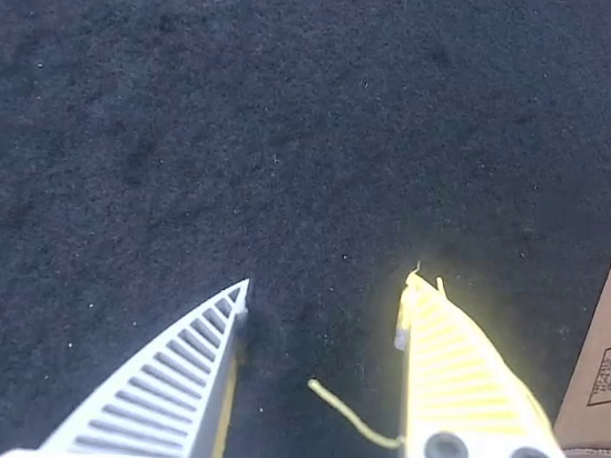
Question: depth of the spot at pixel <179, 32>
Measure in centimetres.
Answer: Its depth is about 22.2 cm.

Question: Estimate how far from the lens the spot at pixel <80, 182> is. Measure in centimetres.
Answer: 18.4 cm.

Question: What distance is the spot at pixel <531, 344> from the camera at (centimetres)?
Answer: Around 18.4 cm.

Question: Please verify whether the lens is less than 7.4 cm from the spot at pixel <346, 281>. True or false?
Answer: false

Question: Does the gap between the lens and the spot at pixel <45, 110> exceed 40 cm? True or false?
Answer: false

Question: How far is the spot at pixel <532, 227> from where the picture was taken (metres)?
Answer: It's about 0.206 m away.

